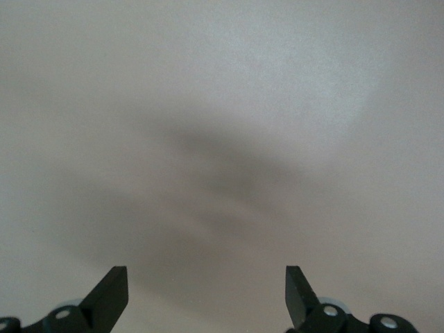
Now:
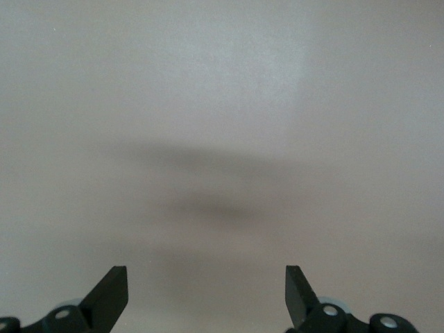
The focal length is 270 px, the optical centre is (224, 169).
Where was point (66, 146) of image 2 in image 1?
[56, 111]
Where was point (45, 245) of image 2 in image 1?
[5, 212]
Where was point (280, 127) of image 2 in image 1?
[311, 169]
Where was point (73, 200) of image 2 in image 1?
[49, 174]
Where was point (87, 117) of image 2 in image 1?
[90, 85]
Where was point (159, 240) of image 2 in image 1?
[132, 247]
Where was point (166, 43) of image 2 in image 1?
[208, 26]
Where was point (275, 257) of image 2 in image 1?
[255, 308]
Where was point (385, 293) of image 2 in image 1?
out of view
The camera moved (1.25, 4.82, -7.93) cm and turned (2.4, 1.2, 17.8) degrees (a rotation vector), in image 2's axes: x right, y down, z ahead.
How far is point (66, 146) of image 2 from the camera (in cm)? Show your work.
Same point in image 1: (56, 111)
Lens distortion: small
Corrected for the turn = (56, 111) rotated by (-2.4, -1.2, -17.8) degrees = (41, 177)
Parallax in y = 177 - 146 = 31 px
Pixels from centre = 177 - 169 = 8 px
Depth = (focal length * move down - pixels from centre * move ahead) / parallax = (270 * 4.82 - 8 * (-7.93)) / 31 = (1301.4 - (-63.44)) / 31 = 1364.84 / 31 = 44.0 cm
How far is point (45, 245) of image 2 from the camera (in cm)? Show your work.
Same point in image 1: (5, 212)
Lens distortion: small
Corrected for the turn = (5, 212) rotated by (-2.4, -1.2, -17.8) degrees = (19, 292)
Parallax in y = 292 - 245 = 47 px
Pixels from centre = 292 - 169 = 123 px
Depth = (focal length * move down - pixels from centre * move ahead) / parallax = (270 * 4.82 - 123 * (-7.93)) / 47 = (1301.4 - (-975.39)) / 47 = 2276.79 / 47 = 48.4 cm
